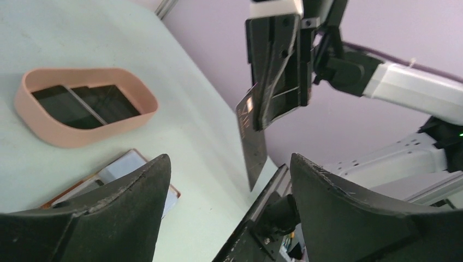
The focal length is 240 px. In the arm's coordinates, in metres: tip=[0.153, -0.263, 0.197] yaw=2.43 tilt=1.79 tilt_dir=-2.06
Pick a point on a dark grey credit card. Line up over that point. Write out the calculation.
Dark grey credit card: pixel (253, 137)
Where the gripper would land: below the picture
Error right in the picture ~ 0.027 m
Error up in the picture ~ 0.054 m
Picture right, in the arm's axes = (cos(yaw), sin(yaw)) = (cos(2.43), sin(2.43)) = (-0.757, 0.653)
Picture up, in the arm's axes = (-sin(yaw), cos(yaw)) = (-0.653, -0.757)
Move = error right * picture right + error up * picture up = 0.027 * (-0.757, 0.653) + 0.054 * (-0.653, -0.757) = (-0.056, -0.023) m
Target = tip + move = (0.153, -0.263) + (-0.056, -0.023) = (0.097, -0.286) m
Distance to move = sqrt((-0.056)**2 + (-0.023)**2) = 0.061 m
Already lined up (within 0.02 m)? 0.061 >= 0.02, so no
